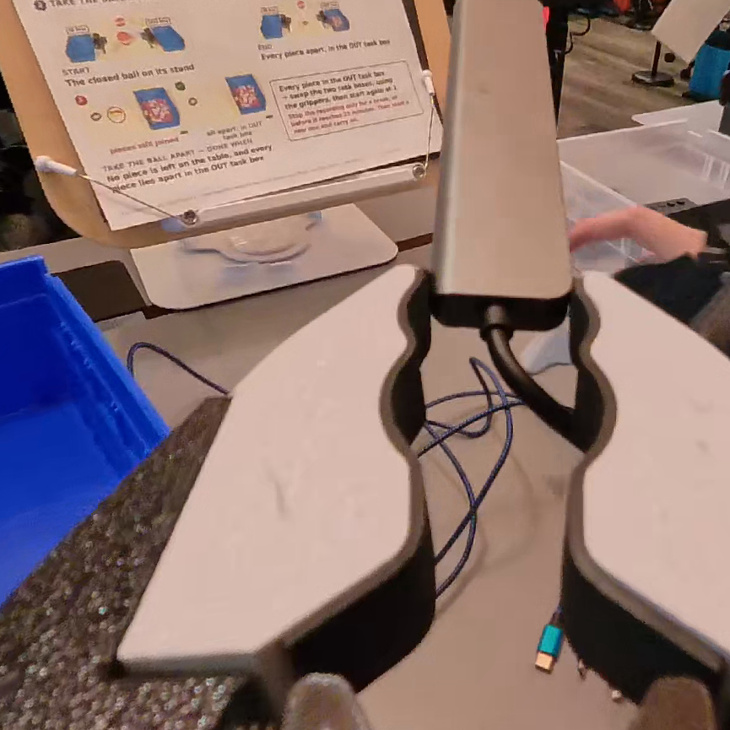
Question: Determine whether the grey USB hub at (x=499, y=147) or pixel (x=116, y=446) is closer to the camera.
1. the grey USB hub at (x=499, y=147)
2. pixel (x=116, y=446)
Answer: 1.

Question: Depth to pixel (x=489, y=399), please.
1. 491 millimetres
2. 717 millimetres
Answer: 1.

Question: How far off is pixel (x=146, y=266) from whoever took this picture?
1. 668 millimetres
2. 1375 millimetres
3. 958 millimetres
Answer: 1.

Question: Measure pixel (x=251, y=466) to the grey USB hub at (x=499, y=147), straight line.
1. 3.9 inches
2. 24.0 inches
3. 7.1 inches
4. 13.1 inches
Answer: 1.

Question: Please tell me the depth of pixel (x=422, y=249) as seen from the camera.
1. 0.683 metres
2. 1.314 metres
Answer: 1.

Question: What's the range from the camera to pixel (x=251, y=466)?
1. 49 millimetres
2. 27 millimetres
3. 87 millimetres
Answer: 3.

